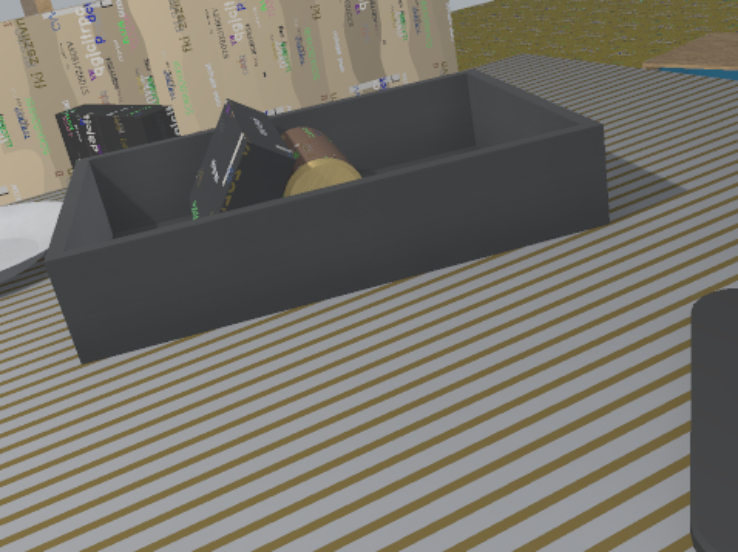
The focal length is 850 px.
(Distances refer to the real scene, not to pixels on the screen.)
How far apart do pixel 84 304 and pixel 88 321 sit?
1.2cm

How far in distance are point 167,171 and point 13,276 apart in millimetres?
161

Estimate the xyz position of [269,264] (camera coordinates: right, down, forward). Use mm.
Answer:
(-66, -8, 562)

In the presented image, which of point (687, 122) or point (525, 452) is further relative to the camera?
point (687, 122)

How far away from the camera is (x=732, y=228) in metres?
0.569

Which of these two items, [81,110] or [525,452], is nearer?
[525,452]

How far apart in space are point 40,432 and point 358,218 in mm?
236

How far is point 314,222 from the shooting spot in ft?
1.833

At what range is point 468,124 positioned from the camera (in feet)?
2.701

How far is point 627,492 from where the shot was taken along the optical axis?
1.175 feet

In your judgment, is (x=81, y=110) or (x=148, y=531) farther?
(x=81, y=110)

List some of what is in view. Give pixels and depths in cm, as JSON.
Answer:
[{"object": "box", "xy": [241, 164], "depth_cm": 59.7}]

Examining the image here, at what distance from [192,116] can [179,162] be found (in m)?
0.474

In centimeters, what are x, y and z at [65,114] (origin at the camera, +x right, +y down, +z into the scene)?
(-32.8, -17.4, 91.6)

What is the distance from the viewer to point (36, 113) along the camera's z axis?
1126 mm

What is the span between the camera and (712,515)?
1.063 ft

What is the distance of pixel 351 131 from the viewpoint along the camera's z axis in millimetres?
799

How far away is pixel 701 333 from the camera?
44.1cm
